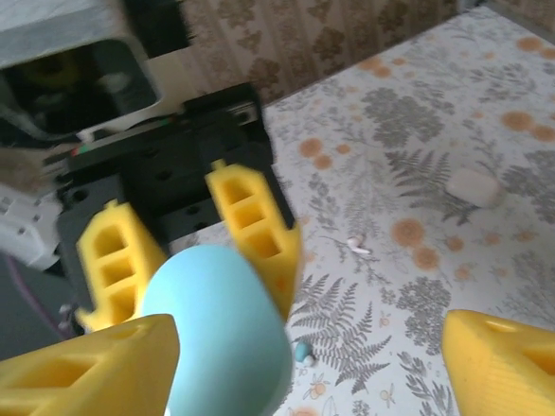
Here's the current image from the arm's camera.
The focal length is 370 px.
Were the white earbud seen at [358, 243] moved across to the gripper's other side, would it appear left of the gripper in the image? Return JSON.
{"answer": "yes"}
If each object's y is its pixel distance from the top edge of the image, which is nearer zero, the white earbud seen at [358, 243] or the teal earbud seen at [301, 350]? Return JSON.
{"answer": "the white earbud"}
